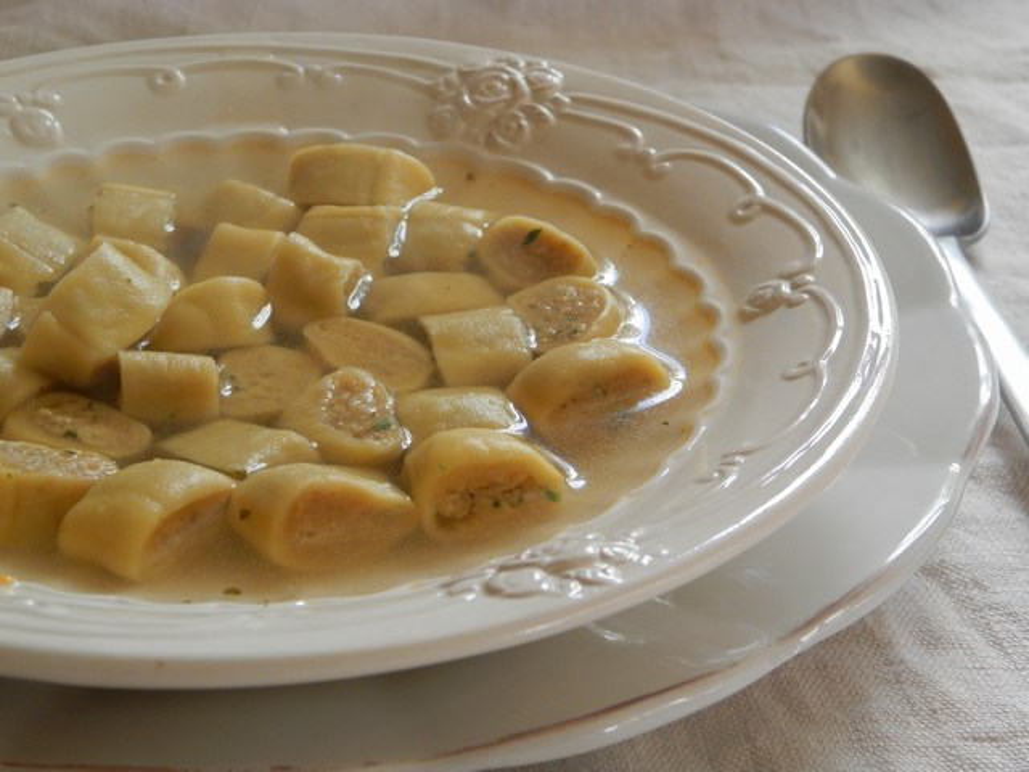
how big is the pasta piece near (320, 515) lengthwise
Answer in a sentence.
=> The longest side of the pasta piece near (320, 515) is approximately 2.8 cm.
Of the two, the metal spoon near (914, 176) and the pasta piece near (320, 515), which one is farther back? Answer in a sentence.
=> When the metal spoon near (914, 176) and the pasta piece near (320, 515) are compared by camera distance, the farther is the metal spoon.
